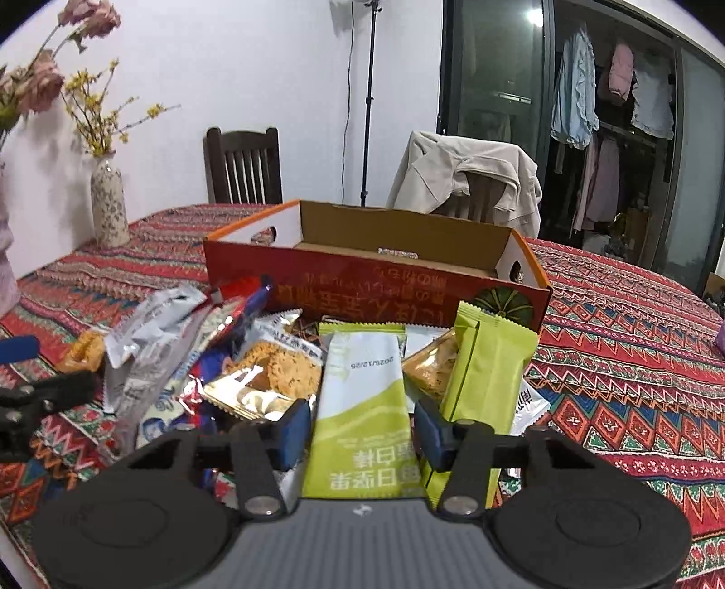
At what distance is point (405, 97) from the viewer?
1.558 metres

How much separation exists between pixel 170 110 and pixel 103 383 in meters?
0.827

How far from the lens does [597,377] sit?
0.254m

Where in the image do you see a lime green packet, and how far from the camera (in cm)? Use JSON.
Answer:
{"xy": [490, 376], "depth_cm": 16.4}

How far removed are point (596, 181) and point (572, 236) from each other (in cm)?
65.8

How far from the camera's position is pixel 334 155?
5.360ft

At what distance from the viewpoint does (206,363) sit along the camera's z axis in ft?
0.536

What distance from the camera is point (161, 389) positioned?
148mm

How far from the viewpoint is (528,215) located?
1072 mm

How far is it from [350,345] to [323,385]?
0.037m

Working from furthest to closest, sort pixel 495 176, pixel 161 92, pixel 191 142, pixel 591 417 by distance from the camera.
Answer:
1. pixel 495 176
2. pixel 191 142
3. pixel 161 92
4. pixel 591 417

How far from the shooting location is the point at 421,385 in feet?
0.640

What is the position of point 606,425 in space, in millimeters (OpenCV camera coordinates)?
(187, 76, 201)

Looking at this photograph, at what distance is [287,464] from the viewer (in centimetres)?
8.8

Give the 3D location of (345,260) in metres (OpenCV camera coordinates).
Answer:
(-0.014, -0.054, 0.269)

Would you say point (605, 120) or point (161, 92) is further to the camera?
point (605, 120)

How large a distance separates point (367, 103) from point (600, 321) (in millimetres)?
1728

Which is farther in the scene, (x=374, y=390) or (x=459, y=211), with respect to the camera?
(x=459, y=211)
